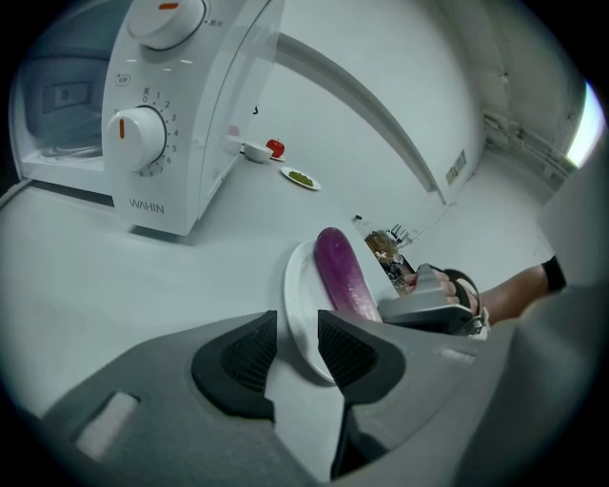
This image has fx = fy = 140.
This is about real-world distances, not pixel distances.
Point (254, 217) lies at a distance from point (206, 224) of about 7.2 centimetres.
Point (367, 204) lies at a distance from point (233, 208) of about 183.7 centimetres.
Point (356, 159) lies at a distance from point (214, 286) of about 154.5 centimetres.
